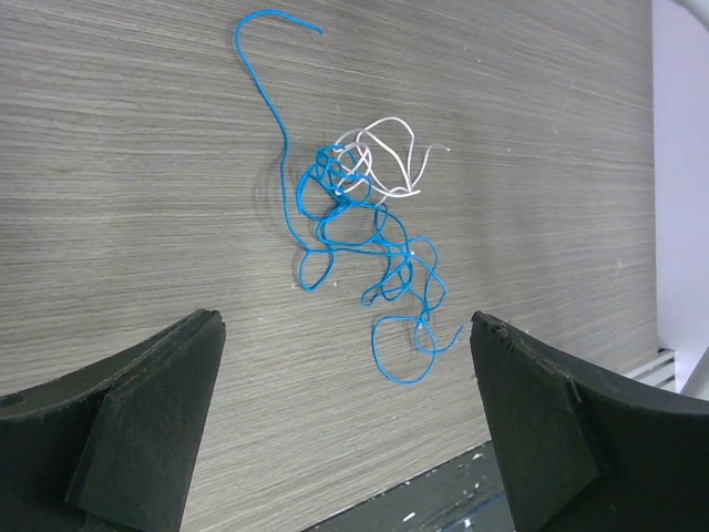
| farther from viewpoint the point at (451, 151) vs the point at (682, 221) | The point at (682, 221). |
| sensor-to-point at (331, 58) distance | 12.5 inches. |
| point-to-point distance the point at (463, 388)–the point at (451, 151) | 8.6 inches. |
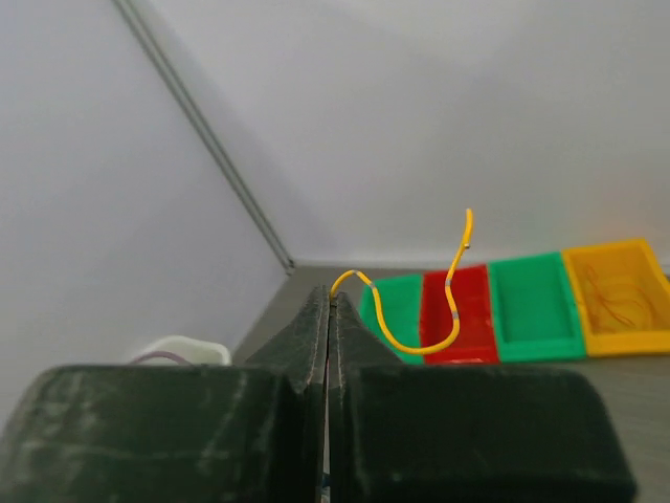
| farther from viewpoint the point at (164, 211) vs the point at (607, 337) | The point at (164, 211). |
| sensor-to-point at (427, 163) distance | 30.4 inches. |
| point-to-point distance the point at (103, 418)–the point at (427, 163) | 30.9 inches. |
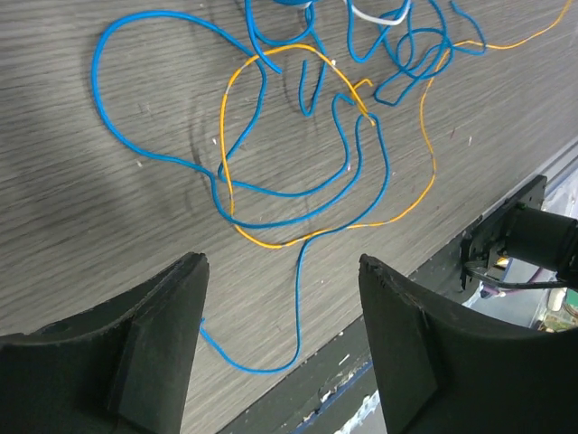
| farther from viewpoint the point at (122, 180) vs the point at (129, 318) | The point at (122, 180). |
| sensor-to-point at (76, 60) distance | 4.7 inches. |
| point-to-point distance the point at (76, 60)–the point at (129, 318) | 3.7 inches. |
